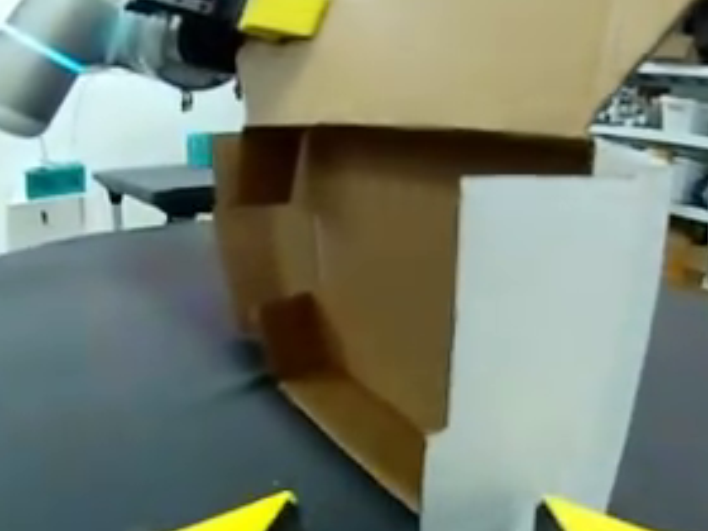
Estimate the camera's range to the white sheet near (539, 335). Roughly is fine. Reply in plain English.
I'd estimate 104 millimeters.
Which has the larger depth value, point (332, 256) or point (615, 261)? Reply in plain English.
It's point (332, 256).
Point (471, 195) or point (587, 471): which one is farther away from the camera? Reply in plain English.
Point (587, 471) is further.
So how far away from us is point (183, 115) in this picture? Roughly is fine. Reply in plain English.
Depth: 2924 millimeters.
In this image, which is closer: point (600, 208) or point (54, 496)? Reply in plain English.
Point (600, 208) is nearer the lens.
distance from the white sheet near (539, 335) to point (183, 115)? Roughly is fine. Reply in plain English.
Just about 3142 millimeters.
